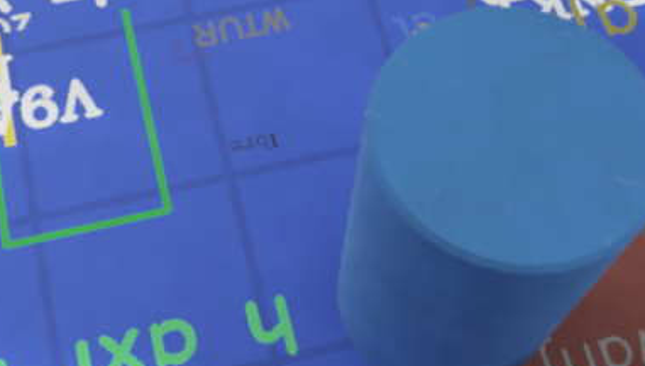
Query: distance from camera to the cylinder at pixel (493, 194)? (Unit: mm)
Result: Around 143 millimetres.
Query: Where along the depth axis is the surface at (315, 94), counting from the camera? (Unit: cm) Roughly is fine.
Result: That's 24 centimetres.
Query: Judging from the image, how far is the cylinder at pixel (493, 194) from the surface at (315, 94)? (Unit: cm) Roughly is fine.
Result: 10 centimetres or so.
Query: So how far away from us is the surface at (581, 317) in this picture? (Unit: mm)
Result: Close to 213 millimetres.
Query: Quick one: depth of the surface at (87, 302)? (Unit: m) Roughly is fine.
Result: Roughly 0.21 metres from the viewpoint.
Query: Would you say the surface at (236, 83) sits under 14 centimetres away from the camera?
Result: No.
